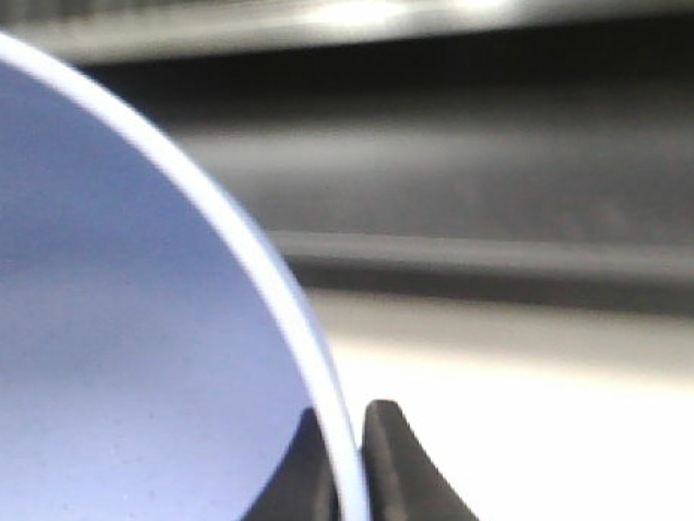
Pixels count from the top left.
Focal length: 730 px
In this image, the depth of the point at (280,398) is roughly 14.2cm.
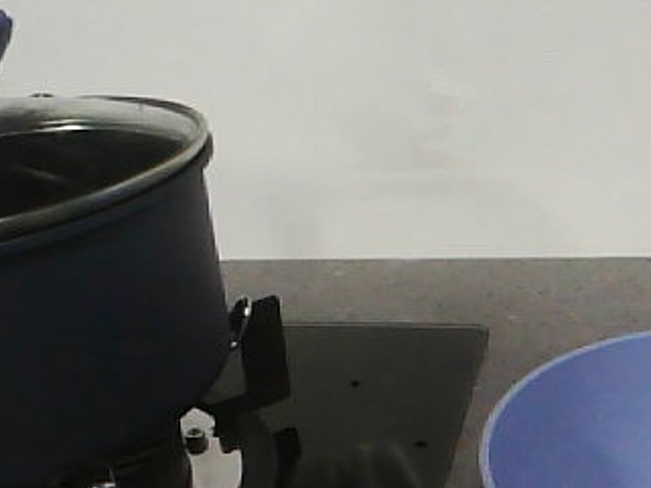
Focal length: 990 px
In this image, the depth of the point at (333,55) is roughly 59.5cm.
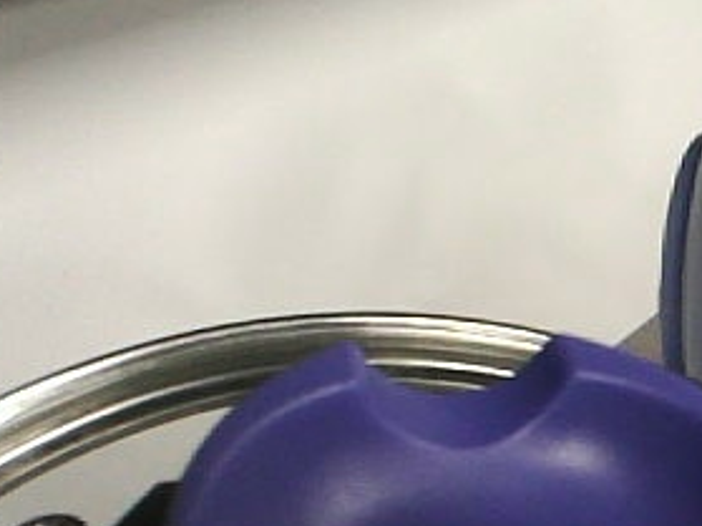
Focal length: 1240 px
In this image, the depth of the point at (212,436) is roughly 10.3cm.
